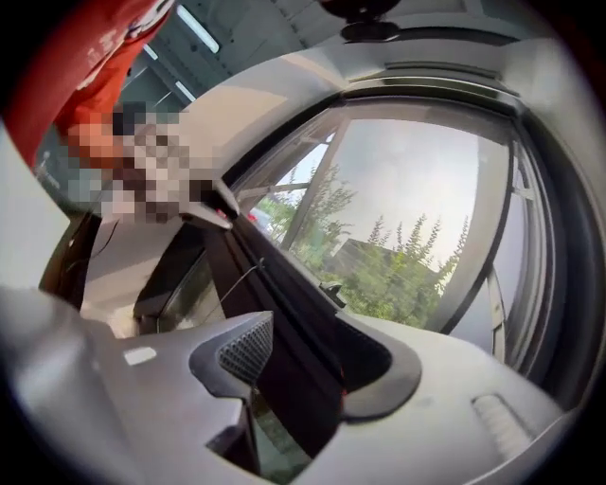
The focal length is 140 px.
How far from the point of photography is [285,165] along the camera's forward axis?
0.52 meters

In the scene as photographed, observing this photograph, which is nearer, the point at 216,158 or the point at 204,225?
the point at 204,225

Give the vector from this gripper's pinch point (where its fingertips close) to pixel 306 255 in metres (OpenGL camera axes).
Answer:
(0.022, 0.001, -0.522)

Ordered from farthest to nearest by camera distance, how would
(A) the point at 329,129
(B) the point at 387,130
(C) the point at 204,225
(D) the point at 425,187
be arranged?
1. (A) the point at 329,129
2. (B) the point at 387,130
3. (D) the point at 425,187
4. (C) the point at 204,225

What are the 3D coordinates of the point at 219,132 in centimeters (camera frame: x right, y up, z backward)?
(-24.7, 32.9, -32.5)

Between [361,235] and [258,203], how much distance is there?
0.40m

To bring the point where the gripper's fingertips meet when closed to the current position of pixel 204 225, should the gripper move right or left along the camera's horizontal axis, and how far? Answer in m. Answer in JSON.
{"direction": "left", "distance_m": 0.141}

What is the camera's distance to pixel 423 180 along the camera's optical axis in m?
0.34

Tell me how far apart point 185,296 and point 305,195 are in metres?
0.70

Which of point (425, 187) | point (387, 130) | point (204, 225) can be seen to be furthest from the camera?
point (387, 130)

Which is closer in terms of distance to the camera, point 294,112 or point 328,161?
point 294,112

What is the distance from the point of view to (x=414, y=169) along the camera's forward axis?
0.36 m

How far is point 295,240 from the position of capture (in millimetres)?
682

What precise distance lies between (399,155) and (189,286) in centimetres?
94.6

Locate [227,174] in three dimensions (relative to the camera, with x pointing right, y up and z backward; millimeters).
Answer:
(-244, 224, -409)

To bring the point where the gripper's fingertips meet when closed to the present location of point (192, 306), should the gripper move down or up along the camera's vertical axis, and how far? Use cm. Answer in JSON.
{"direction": "down", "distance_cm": 23.0}

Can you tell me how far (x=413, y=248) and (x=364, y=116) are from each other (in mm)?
589

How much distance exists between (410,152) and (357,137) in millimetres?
235

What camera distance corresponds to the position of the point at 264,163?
1.428 feet

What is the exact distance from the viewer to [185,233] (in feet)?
1.37

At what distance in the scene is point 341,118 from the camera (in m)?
0.53

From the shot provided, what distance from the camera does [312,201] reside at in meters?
0.63

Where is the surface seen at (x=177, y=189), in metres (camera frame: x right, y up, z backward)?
(-0.179, 0.077, -0.159)

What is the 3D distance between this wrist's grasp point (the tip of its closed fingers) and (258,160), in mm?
477

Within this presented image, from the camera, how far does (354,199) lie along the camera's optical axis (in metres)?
0.50

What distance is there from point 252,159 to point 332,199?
13.21 inches

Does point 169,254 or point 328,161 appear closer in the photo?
point 169,254
